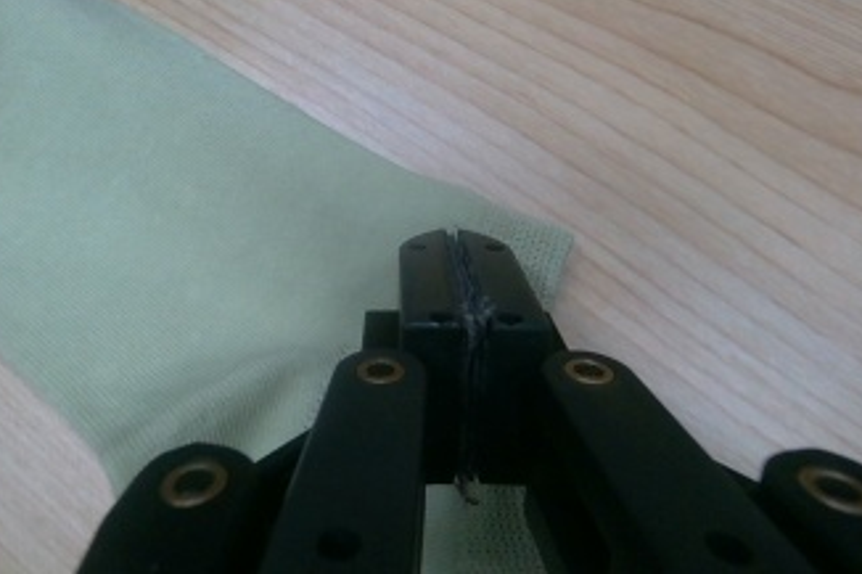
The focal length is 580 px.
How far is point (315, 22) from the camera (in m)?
0.139
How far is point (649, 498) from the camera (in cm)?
5.3
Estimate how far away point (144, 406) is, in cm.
8.9
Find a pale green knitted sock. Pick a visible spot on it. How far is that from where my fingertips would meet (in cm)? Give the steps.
Where the fingertips would meet: pixel (438, 289), depth ≈ 11.2 cm
Pale green knitted sock: pixel (146, 226), depth ≈ 11.8 cm
Forward = object depth - fingertip depth = 11.8 - 11.2 = 0.6 cm
Right of the fingertips ≈ -6.0 cm
Down from the fingertips ≈ -1.3 cm
Total distance = √(forward² + right² + down²) = √(0.6² + (-6.0)² + (-1.3)²) = 6.2 cm
